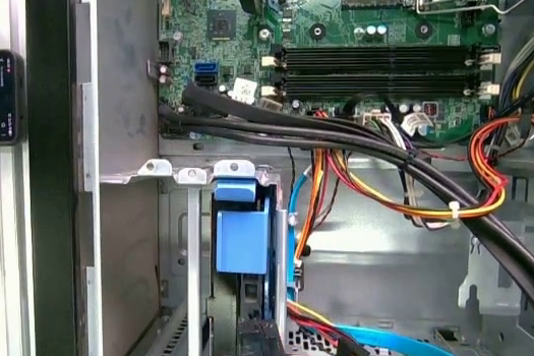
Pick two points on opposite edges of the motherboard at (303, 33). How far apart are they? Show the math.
Actual size: about 24.7 cm
Opposite edges: (159, 31), (499, 36)
Size in the image = sqrt((499 - 159)^2 + (36 - 31)^2) = 340 px
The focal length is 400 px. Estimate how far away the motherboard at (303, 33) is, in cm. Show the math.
Depth = focal length * actual size / size in the image = 400 * 24.7 / 340 = 29.1 cm
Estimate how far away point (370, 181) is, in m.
0.32
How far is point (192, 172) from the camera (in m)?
0.17
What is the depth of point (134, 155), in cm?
27.8
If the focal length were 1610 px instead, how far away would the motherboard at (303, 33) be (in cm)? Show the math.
Depth = focal length * actual size / size in the image = 1610 * 24.7 / 340 = 117.0 cm
